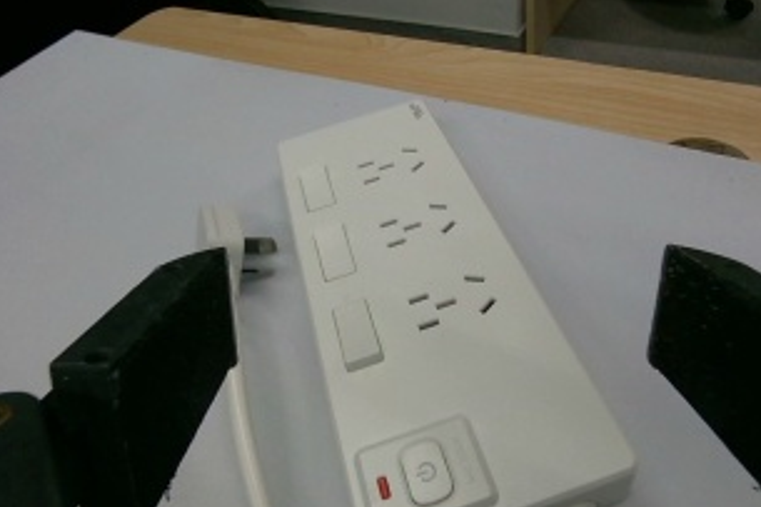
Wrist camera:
Working left-to-right across the frame, which of the plug and the round power button at pixel 427,475 gets handled last, the plug or the round power button at pixel 427,475?
Answer:
the round power button
If the arm swaps the places of the round power button at pixel 427,475 and the plug, which way does the plug travel in the image, right or left?
Answer:
right
Making a collage where they overlap and the real depth order is kept, which of the round power button at pixel 427,475 or the plug goes in front?
Answer:
the round power button
Would a camera move just long enough to touch the plug be too short to touch the round power button at pixel 427,475?
Answer:
no
